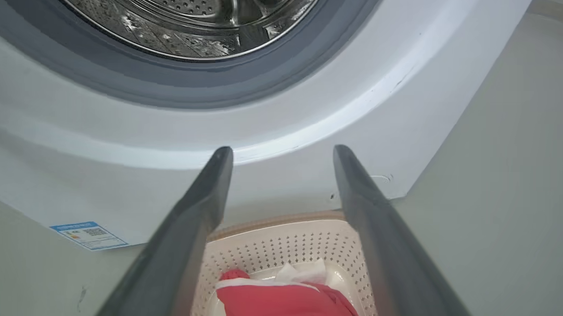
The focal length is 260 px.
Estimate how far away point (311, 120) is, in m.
0.32
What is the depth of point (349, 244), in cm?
39.6
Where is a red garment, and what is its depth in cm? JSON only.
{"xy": [282, 307], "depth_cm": 33.7}
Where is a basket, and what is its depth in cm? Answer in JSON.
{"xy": [298, 239], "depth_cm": 40.2}
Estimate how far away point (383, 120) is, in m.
0.32
